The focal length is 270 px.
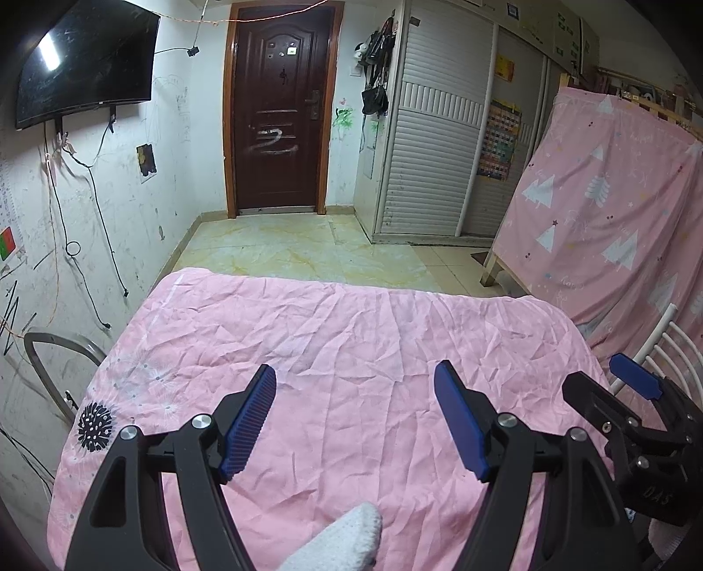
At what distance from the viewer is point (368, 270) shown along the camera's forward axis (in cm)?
173.8

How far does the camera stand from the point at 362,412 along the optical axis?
0.659 ft

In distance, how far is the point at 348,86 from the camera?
1686mm

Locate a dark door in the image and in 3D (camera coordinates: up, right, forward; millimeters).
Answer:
(281, 110), at (1548, -584, 1760)

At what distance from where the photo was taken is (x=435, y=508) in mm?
134

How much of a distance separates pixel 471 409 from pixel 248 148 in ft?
7.955

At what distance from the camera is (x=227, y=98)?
152.0 cm

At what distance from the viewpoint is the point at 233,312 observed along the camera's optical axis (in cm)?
26.6

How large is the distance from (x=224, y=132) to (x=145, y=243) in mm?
1176

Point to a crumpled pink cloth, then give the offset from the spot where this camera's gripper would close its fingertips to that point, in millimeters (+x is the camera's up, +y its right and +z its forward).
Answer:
[352,352], offset (-14, -1, 117)

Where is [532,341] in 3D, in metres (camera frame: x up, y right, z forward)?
(-0.050, 0.217, 0.273)

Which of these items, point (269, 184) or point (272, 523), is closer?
point (272, 523)

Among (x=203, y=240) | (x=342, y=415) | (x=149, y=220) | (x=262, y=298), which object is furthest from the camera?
(x=203, y=240)

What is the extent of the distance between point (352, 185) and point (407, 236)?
741 mm

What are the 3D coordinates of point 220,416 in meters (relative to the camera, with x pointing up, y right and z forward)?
(-0.039, -0.044, 0.077)

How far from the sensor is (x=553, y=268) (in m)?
1.143

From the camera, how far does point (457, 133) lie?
5.078 ft

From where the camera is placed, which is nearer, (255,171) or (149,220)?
(149,220)

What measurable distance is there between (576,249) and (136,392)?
1599 mm
